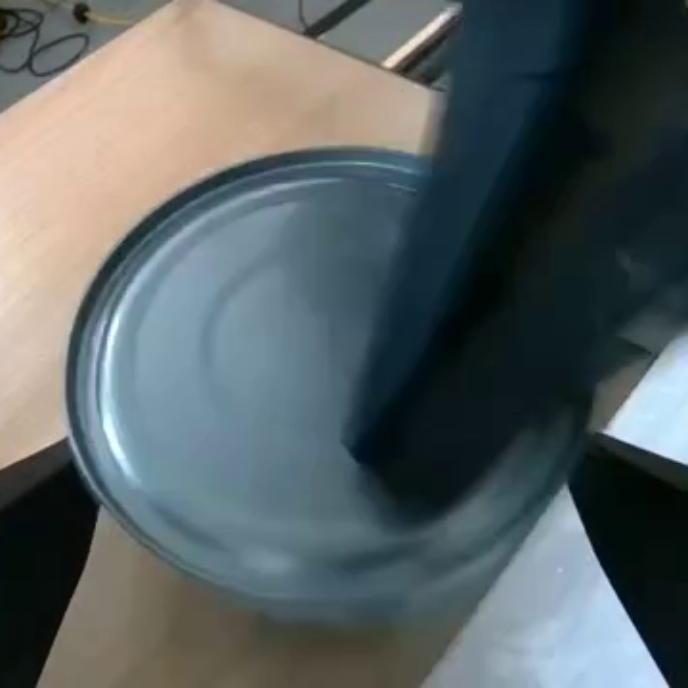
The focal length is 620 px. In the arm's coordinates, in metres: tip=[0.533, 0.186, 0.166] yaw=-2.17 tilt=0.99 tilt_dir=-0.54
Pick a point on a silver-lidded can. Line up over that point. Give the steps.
Silver-lidded can: at (268, 258)
Going straight down, the gripper lands at: (341, 458)
Gap right in the image ~ -0.010 m
Gap up in the image ~ 0.021 m
Image right, in the arm's axes = (cos(yaw), sin(yaw)) = (cos(-2.17), sin(-2.17)) = (-0.564, -0.826)
Image up, in the arm's axes = (-sin(yaw), cos(yaw)) = (0.826, -0.564)
Move = gap right * image right + gap up * image up = -0.010 * (-0.564, -0.826) + 0.021 * (0.826, -0.564) = (0.023, -0.004) m
Target = tip + move = (0.533, 0.186) + (0.023, -0.004) = (0.556, 0.182) m
Distance to move = sqrt(0.023**2 + (-0.004)**2) = 0.023 m
Lined up before the move (within 0.02 m)? 0.023 >= 0.02, so no
